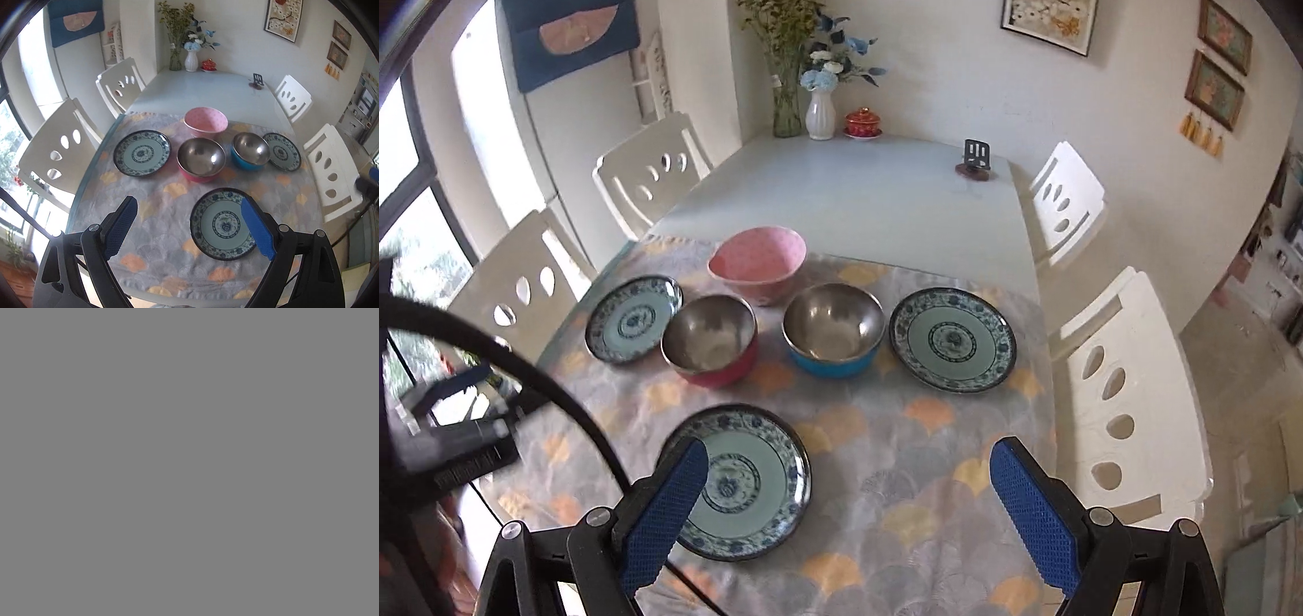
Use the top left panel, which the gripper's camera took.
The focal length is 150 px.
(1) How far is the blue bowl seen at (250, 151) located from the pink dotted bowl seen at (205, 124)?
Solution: Looks like 0.180 meters.
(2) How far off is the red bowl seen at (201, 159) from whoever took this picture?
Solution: It's 0.379 meters away.
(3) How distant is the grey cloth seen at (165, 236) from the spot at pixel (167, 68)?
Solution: Roughly 1.043 meters.
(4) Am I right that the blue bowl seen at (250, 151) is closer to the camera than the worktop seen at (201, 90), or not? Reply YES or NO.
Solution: YES
